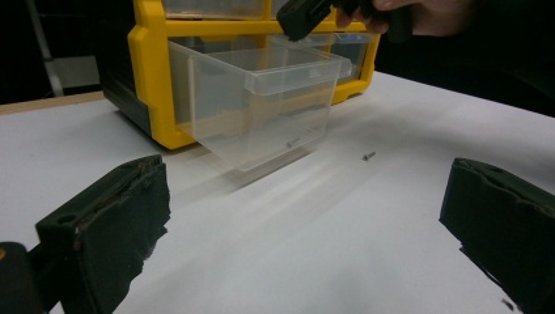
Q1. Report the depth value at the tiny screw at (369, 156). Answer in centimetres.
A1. 31.4

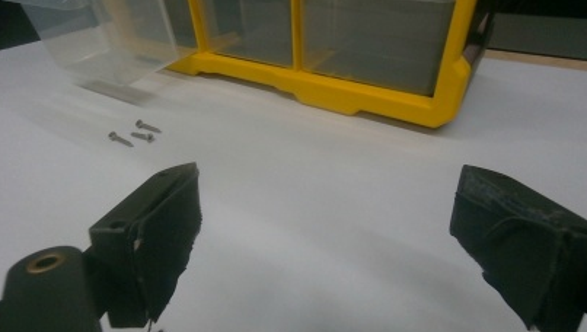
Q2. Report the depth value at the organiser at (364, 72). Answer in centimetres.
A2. 25.3

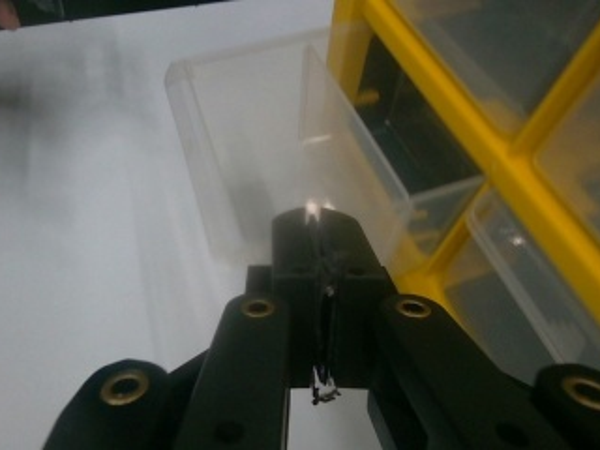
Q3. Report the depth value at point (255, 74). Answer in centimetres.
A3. 22.0

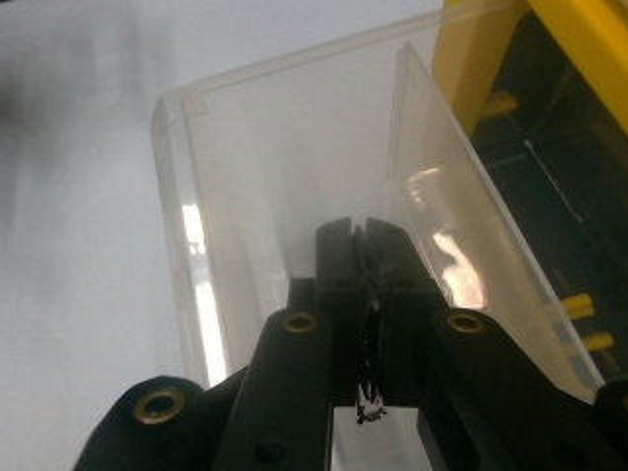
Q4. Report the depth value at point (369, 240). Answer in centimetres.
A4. 9.7

